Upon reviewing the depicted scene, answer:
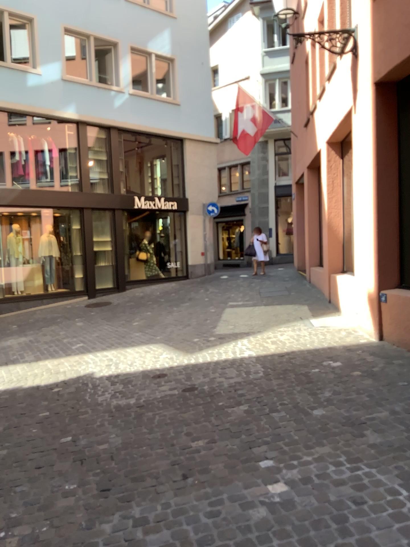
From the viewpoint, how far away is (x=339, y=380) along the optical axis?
14.4ft

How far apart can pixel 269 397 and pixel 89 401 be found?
1.83 m

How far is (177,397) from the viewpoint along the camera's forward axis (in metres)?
4.44

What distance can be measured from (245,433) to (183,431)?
51 cm

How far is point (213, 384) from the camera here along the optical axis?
4.69 metres

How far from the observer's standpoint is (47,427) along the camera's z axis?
4.07 metres

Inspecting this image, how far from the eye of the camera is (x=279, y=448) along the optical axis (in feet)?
10.3

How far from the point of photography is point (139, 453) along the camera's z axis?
3.32 metres

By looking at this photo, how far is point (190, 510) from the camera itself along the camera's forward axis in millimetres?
2500

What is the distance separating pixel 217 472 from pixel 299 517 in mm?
692

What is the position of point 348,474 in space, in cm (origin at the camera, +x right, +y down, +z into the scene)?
(84, 120, 269)

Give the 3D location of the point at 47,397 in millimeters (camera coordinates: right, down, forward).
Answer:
(-1727, 1364, 4934)

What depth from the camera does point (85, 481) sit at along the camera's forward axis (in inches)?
118

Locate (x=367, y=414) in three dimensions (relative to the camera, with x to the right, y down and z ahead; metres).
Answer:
(1.26, 1.11, 3.54)

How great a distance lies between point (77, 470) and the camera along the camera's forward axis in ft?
10.4
